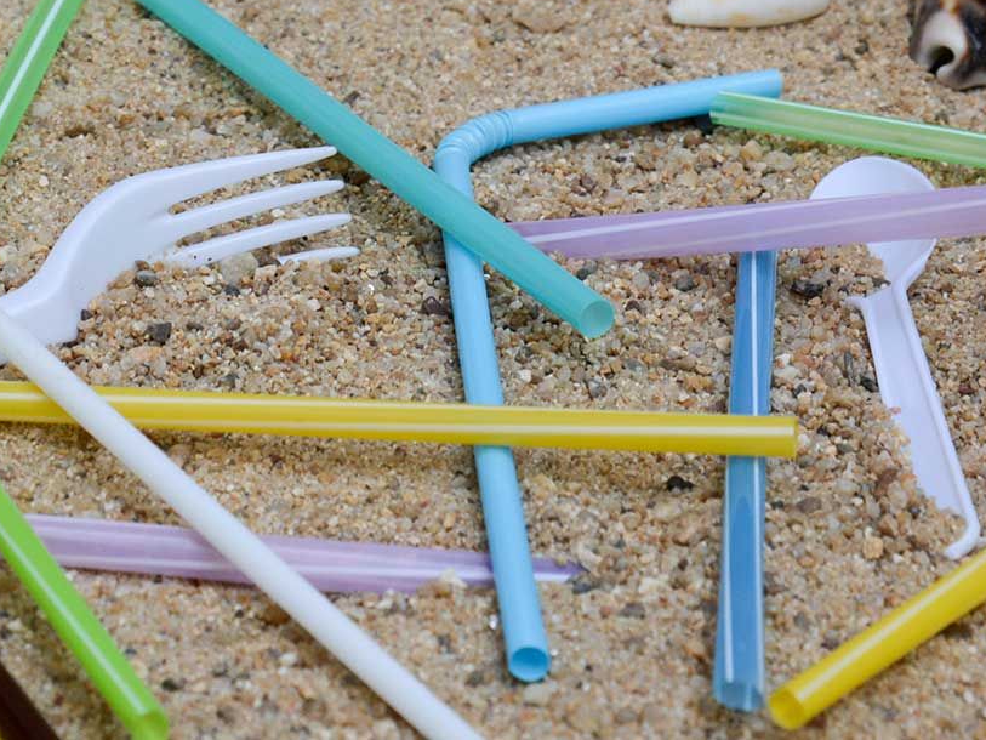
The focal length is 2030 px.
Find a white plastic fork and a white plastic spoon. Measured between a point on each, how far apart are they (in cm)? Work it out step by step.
White plastic fork: at (130, 242), depth ≈ 40.1 cm
White plastic spoon: at (907, 346), depth ≈ 39.0 cm
Difference in the image plane ≈ 15.3 cm
Depth difference = 40.1 - 39.0 = 1.1 cm
Straight-line distance = sqrt(difference in the image plane^2 + depth difference^2) = sqrt(15.3^2 + 1.1^2) = 15.3 cm
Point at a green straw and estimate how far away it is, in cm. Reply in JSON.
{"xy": [372, 149], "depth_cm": 41.5}
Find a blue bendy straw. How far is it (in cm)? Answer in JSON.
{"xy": [482, 337], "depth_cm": 38.3}
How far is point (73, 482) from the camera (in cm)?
36.3
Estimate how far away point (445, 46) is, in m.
0.47
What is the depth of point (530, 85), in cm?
45.9
